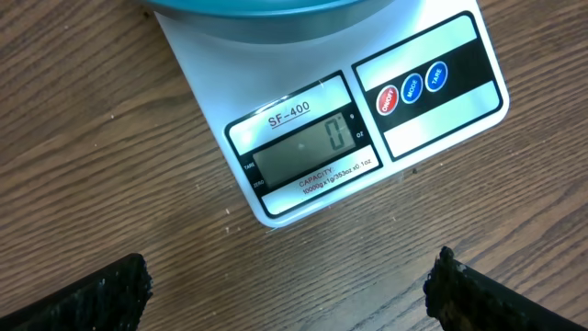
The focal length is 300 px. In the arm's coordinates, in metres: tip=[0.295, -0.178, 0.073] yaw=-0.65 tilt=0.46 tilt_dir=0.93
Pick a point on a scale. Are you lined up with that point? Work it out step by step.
Scale: pixel (333, 108)
Spot straight below the gripper: (293, 224)
Gap right in the image ≈ 0.020 m
Gap up in the image ≈ 0.064 m
Image right, in the arm's axes = (cos(yaw), sin(yaw)) = (cos(-0.65), sin(-0.65)) = (0.796, -0.605)
Image up, in the arm's axes = (-sin(yaw), cos(yaw)) = (0.605, 0.796)
Move = gap right * image right + gap up * image up = 0.020 * (0.796, -0.605) + 0.064 * (0.605, 0.796) = (0.055, 0.039) m
New position = tip + move = (0.295, -0.178) + (0.055, 0.039) = (0.350, -0.139) m
Distance to move = sqrt(0.055^2 + 0.039^2) = 0.067 m
Lined up (within 0.02 m)? 0.067 >= 0.02, so no
